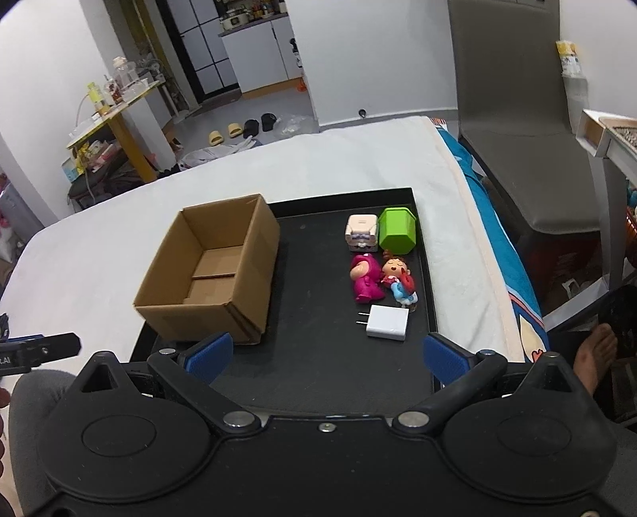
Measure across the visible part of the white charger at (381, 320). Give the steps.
Actual span: about 3.6 cm
Edges: (379, 337), (384, 306)
Span in the image = sqrt((384 - 379)^2 + (337 - 306)^2) = 31 px
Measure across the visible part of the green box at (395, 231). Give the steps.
Actual span: about 5.1 cm
Edges: (378, 231), (416, 231)
Span in the image = 416 - 378 = 38 px
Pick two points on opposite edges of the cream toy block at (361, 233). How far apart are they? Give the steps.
Actual span: about 4.4 cm
Edges: (344, 233), (378, 233)
Span in the image = 378 - 344 = 34 px
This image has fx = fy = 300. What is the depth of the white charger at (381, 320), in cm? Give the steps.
Depth = focal length * actual span / span in the image = 300 * 3.6 / 31 = 34.8 cm
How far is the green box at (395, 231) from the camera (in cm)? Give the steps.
Depth = focal length * actual span / span in the image = 300 * 5.1 / 38 = 40.3 cm
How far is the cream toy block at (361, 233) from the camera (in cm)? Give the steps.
Depth = focal length * actual span / span in the image = 300 * 4.4 / 34 = 38.8 cm
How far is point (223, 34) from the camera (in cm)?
177.6
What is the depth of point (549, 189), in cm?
44.0
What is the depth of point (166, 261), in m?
0.380
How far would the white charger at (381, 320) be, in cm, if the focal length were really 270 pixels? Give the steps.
Depth = focal length * actual span / span in the image = 270 * 3.6 / 31 = 31.4 cm
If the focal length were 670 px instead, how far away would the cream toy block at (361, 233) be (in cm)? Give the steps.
Depth = focal length * actual span / span in the image = 670 * 4.4 / 34 = 86.7 cm
